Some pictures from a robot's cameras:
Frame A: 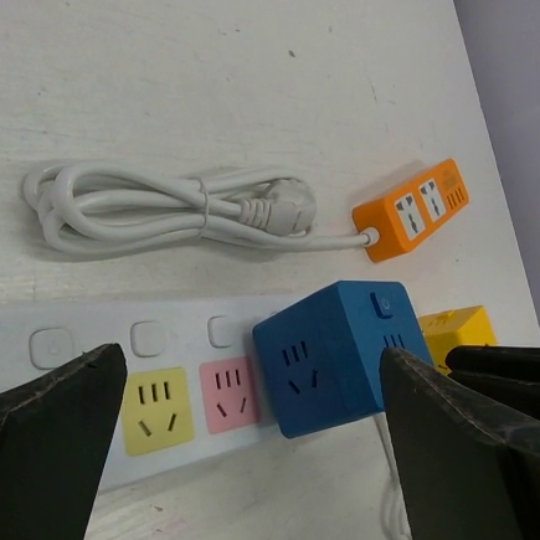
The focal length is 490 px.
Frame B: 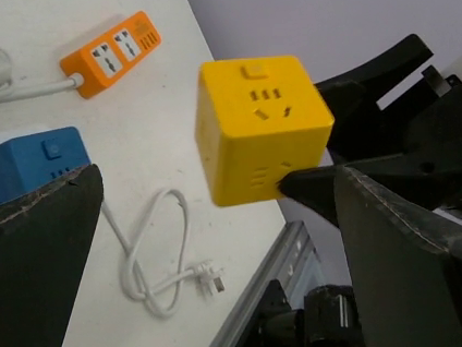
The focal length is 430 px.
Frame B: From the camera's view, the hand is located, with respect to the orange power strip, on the right.
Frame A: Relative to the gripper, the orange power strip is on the right.
